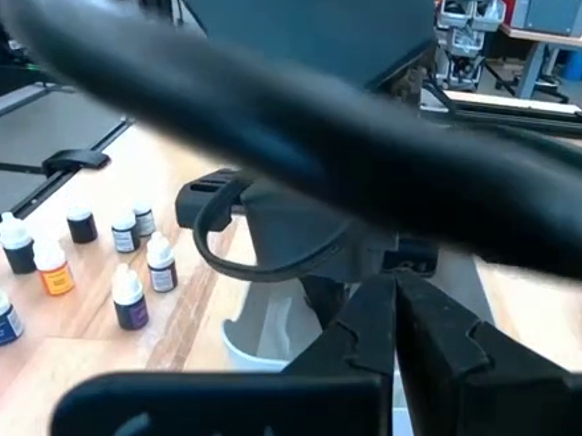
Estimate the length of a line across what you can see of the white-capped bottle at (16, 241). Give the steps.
True size ≈ 4.8 cm
Endpoints: (5, 212), (28, 272)
Size in the image = √((28 − 5)² + (272 − 212)²) = 64 px
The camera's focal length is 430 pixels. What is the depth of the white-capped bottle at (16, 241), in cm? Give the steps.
Depth = focal length × true size ÷ size in the image = 430 × 4.8 ÷ 64 = 32.2 cm
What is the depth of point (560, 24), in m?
2.034
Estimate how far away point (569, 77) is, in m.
3.544
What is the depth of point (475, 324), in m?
0.074
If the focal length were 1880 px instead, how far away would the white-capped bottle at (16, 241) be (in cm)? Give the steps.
Depth = focal length × true size ÷ size in the image = 1880 × 4.8 ÷ 64 = 141.0 cm
